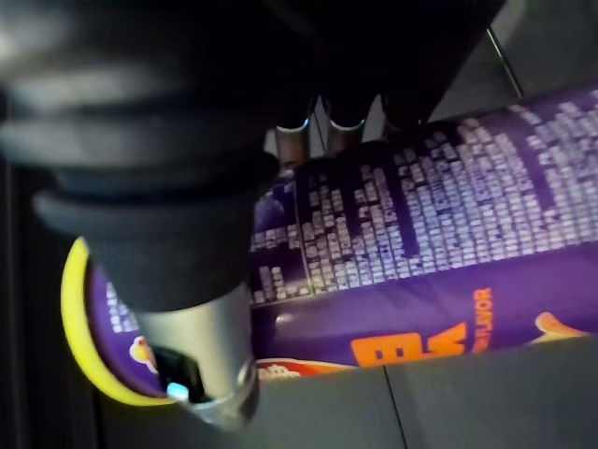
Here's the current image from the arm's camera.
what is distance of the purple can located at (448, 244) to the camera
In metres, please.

Approx. 0.079 metres.

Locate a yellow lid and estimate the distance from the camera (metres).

(78, 313), 0.092 metres

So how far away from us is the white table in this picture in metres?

No white table visible.

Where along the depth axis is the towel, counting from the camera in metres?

No towel in view.

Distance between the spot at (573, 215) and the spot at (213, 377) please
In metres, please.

Approx. 0.103 metres.

